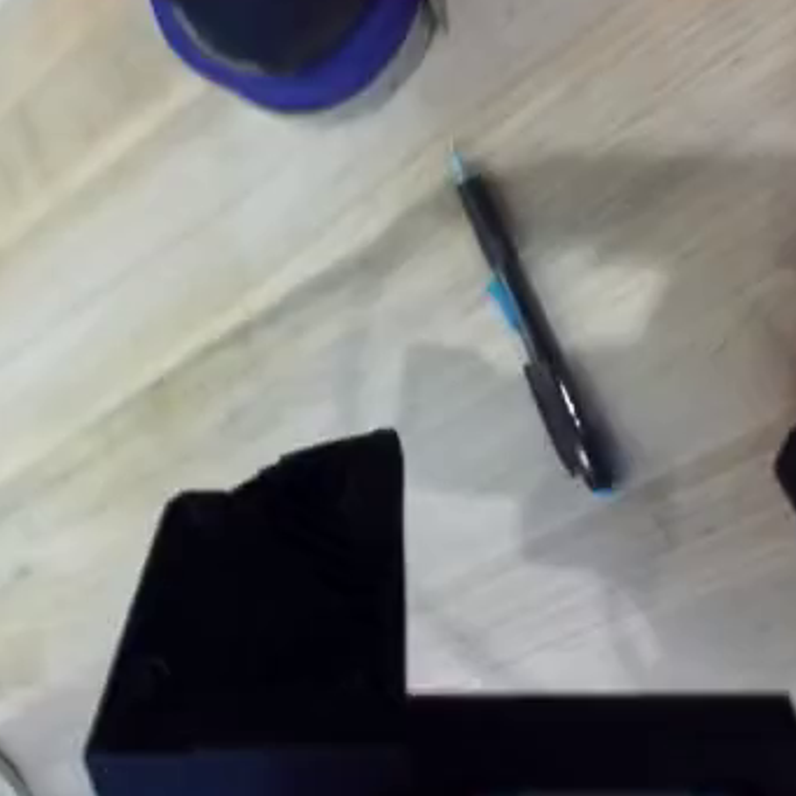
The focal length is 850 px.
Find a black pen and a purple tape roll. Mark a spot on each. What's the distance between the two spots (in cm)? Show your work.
Black pen: pixel (580, 442), depth ≈ 31.8 cm
Purple tape roll: pixel (337, 80), depth ≈ 29.5 cm
Difference in the image plane ≈ 15.5 cm
Depth difference = 31.8 − 29.5 = 2.3 cm
Total distance = √(difference in the image plane² + depth difference²) = √(15.5² + 2.3²) = 15.7 cm
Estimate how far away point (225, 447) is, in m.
0.369
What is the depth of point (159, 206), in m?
0.366
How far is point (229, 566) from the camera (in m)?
0.143
